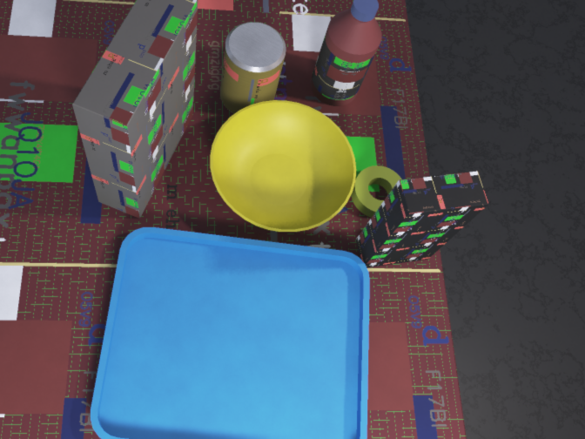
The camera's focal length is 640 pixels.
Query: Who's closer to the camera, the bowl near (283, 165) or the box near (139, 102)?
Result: the box
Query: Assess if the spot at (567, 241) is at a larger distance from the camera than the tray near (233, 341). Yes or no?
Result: yes
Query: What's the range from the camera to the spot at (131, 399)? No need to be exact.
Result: 0.69m
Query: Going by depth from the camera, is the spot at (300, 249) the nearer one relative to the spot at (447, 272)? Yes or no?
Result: yes
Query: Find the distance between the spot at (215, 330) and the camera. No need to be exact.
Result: 0.73m
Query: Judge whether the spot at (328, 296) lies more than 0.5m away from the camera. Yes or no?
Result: yes
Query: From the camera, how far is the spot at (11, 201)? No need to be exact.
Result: 0.75m
